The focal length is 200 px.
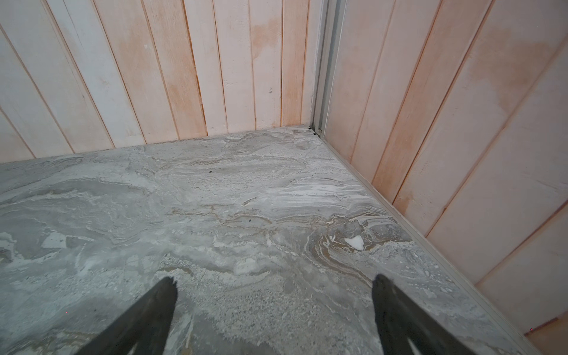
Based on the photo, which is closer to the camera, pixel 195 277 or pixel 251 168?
pixel 195 277

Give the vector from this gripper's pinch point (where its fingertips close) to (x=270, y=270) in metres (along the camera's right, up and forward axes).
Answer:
(0.001, -0.044, 0.115)

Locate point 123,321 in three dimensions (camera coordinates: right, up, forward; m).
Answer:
(-0.050, -0.047, 0.068)

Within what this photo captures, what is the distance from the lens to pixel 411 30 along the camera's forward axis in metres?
0.275

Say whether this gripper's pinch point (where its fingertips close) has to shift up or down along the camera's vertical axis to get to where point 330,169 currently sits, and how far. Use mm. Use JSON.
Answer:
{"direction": "up", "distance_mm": 60}

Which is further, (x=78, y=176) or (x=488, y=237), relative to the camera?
(x=78, y=176)

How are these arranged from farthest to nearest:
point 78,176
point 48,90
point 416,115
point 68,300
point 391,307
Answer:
point 48,90 > point 78,176 > point 416,115 > point 68,300 > point 391,307

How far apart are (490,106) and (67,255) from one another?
48.8 cm

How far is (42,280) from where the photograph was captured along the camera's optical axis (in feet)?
0.663

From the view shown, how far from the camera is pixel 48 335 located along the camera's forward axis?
167 millimetres

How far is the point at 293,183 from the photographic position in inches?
12.58

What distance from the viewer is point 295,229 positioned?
9.86 inches

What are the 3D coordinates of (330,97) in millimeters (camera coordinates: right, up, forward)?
(145, 174, 474)

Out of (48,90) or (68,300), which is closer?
(68,300)

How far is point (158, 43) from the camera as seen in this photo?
374 mm

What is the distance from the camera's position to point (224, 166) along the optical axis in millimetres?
357

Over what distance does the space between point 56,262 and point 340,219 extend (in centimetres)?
33.1

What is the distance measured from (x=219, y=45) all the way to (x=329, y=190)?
34.2cm

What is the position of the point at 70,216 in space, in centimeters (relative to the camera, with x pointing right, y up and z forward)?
(-27.0, -5.3, 26.8)

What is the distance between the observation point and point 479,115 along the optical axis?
0.220 metres

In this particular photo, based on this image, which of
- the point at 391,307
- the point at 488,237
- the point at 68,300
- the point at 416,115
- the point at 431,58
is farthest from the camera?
the point at 416,115

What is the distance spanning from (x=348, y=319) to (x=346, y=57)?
42.1cm

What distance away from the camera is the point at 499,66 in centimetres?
20.0

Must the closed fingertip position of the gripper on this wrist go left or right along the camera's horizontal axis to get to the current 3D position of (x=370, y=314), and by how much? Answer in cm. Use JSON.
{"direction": "right", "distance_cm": 9.1}

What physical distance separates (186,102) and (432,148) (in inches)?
17.86

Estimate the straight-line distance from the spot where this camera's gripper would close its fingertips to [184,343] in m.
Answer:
0.126

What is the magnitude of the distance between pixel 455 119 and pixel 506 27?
86mm
